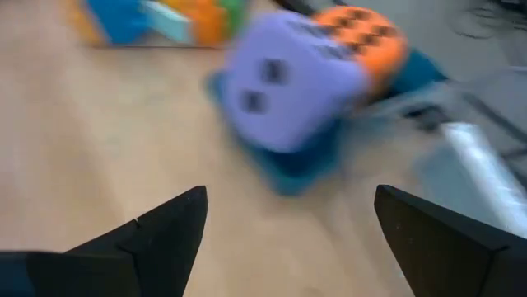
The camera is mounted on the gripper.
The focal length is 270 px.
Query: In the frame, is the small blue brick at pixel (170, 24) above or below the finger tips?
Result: above
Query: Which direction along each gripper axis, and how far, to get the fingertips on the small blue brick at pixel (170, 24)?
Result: left 12.5cm, up 8.5cm, forward 25.5cm
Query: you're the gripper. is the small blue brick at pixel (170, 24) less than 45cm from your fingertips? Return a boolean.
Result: true
